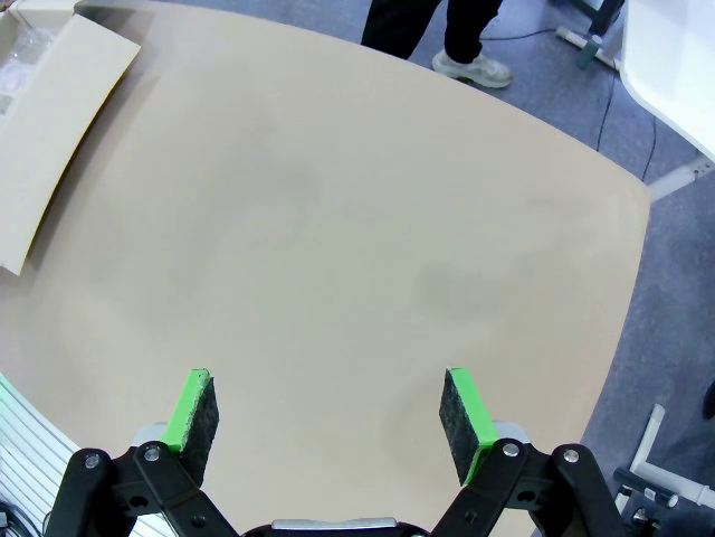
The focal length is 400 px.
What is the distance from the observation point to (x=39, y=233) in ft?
1.35

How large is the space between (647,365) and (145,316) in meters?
1.63

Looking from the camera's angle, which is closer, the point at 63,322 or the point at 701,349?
the point at 63,322

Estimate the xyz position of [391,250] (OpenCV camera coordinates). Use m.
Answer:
(0.034, -0.026, 0.409)

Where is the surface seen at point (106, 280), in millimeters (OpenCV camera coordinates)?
(-286, 5, 398)

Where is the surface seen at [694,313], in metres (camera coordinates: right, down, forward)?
(1.427, 0.161, 1.279)

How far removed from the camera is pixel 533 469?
0.09m

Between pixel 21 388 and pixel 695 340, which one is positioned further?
pixel 695 340

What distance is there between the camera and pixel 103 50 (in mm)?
387

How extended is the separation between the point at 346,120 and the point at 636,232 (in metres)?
0.37

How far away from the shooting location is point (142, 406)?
1.267 ft

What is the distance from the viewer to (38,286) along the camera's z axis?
404 millimetres

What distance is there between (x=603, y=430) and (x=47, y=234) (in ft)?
5.46

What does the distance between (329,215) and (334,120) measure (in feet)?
0.37

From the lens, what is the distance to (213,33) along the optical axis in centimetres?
45.8

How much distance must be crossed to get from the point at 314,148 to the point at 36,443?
540mm

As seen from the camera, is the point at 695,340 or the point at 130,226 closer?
the point at 130,226

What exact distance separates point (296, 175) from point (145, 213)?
17.8 cm

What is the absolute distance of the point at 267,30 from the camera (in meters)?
0.45

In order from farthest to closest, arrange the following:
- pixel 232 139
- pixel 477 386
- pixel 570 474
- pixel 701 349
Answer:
pixel 701 349
pixel 232 139
pixel 477 386
pixel 570 474

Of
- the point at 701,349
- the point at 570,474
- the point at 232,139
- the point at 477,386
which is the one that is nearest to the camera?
the point at 570,474

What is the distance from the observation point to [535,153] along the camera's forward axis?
425 millimetres

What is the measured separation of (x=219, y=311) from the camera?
0.40 metres
